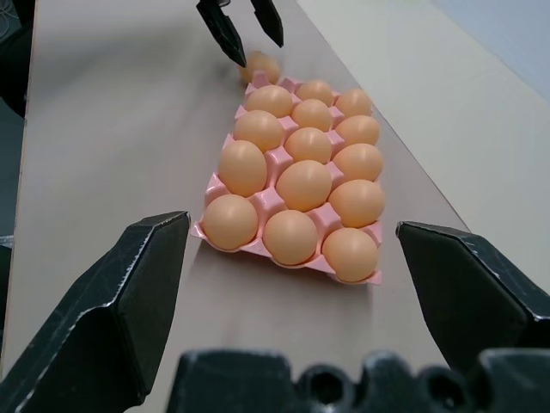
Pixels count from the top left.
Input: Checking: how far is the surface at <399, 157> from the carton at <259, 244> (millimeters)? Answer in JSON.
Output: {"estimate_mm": 228}
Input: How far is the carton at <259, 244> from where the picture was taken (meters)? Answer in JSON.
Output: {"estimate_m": 0.228}
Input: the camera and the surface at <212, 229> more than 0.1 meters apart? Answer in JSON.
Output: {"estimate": true}
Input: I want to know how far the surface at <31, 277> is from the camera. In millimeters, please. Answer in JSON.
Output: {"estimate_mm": 214}
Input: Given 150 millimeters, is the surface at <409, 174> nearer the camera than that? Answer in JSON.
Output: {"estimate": false}
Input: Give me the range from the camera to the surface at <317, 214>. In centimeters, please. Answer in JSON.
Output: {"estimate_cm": 25.5}
